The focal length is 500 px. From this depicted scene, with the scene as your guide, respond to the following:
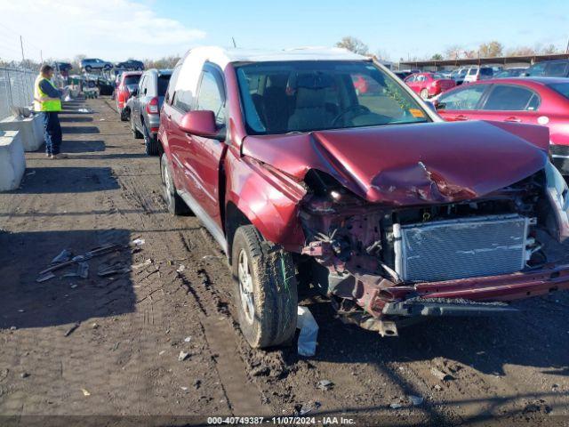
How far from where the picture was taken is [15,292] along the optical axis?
4727 millimetres

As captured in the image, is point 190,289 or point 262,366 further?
point 190,289

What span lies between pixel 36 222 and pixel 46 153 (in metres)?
6.00

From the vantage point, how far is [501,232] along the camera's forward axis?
323 cm

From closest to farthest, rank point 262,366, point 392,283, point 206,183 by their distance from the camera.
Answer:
1. point 392,283
2. point 262,366
3. point 206,183

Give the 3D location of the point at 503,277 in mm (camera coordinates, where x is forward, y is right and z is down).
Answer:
(3125, 1376, 405)

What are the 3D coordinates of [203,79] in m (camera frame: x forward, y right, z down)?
(5.08, -0.83, -1.37)

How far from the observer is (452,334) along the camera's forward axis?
155 inches

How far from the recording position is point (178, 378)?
3.40 metres

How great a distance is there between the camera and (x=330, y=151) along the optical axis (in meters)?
3.16

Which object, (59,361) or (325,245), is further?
(59,361)

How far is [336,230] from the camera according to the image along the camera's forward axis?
3010mm

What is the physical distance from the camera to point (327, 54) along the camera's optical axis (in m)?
4.89

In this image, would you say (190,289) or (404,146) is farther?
(190,289)

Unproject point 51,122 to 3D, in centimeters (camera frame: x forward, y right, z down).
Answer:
(1100, -516, -201)

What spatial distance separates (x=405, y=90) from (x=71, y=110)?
23709mm

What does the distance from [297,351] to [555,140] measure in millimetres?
5407

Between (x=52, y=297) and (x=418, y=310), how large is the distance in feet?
11.3

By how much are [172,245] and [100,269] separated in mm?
939

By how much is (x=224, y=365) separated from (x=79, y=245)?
3.22m

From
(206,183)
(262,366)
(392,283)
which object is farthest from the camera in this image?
(206,183)

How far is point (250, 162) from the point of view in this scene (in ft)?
11.8

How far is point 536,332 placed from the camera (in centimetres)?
396
